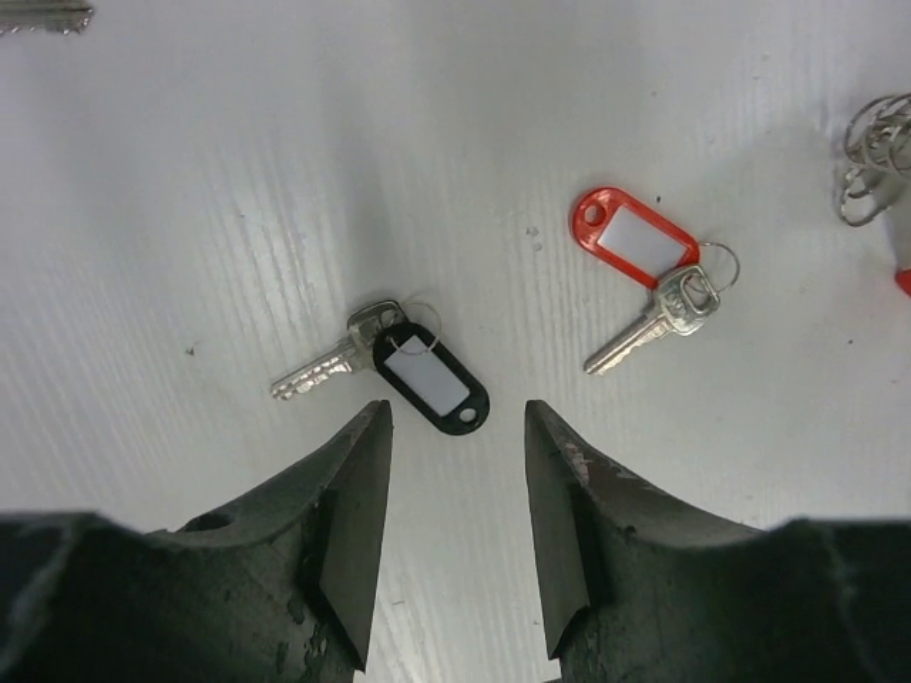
[request] If I stand where the camera is, which way do I move my hand to go from the black-tagged key at pixel <432, 377> to the red-tagged key at pixel <615, 226>, left or right?
[A] left [B] right
[reply] [B]
[request] Using only one horizontal arrow key, which one, right or left, walks a crosshair from the black-tagged key at pixel <432, 377> onto the red-tagged key at pixel <615, 226>?
[A] right [B] left
[reply] [A]
